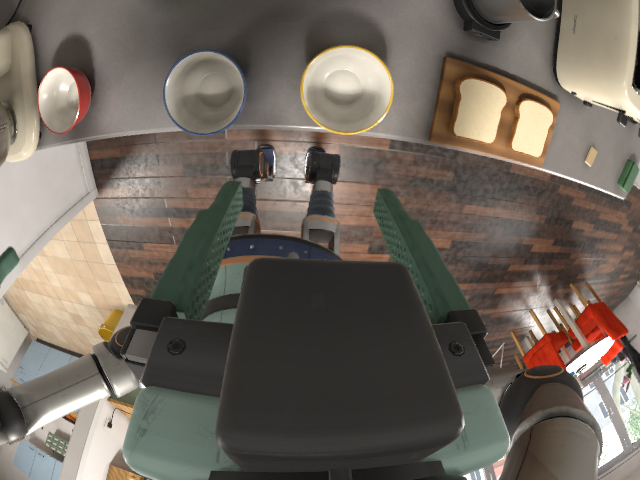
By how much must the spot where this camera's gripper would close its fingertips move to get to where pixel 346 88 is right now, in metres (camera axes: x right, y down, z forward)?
(0.049, -0.215, 0.232)

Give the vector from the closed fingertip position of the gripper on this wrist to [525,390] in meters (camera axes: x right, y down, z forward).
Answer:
(0.181, 0.154, 0.001)

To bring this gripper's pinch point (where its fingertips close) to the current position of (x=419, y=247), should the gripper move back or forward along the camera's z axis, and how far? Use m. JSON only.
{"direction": "back", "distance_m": 0.053}

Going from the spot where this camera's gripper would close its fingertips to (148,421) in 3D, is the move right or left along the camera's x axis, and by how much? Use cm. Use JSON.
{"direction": "left", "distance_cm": 2.6}

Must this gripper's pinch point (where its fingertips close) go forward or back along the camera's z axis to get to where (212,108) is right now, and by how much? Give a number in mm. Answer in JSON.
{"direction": "forward", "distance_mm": 236}

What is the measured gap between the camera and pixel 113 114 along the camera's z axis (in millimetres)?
389

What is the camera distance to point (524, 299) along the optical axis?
2.191m

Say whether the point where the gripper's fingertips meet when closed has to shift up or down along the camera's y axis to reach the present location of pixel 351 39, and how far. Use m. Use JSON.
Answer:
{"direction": "up", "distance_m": 0.288}

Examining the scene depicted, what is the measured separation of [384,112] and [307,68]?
0.414 feet

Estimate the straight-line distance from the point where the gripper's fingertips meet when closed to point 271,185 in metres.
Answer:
1.353

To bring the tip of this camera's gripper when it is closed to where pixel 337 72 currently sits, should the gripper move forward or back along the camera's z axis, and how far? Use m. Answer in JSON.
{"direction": "forward", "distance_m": 0.217}

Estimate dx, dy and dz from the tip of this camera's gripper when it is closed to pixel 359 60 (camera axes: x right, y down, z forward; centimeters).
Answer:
(6.6, -24.4, 19.1)

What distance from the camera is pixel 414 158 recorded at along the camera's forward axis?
1402 mm

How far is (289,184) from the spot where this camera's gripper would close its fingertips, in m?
1.340

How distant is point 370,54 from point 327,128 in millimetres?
125

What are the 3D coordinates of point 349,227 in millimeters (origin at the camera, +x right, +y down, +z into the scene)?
(175, -74, 1642)

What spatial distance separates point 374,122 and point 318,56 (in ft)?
0.410

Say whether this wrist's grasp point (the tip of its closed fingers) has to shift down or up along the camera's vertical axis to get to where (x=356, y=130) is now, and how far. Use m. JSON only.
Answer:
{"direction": "up", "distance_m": 0.134}

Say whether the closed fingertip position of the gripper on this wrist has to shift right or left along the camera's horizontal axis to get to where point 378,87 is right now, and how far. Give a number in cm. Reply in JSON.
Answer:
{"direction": "right", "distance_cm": 9.6}

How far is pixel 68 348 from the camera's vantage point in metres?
2.596
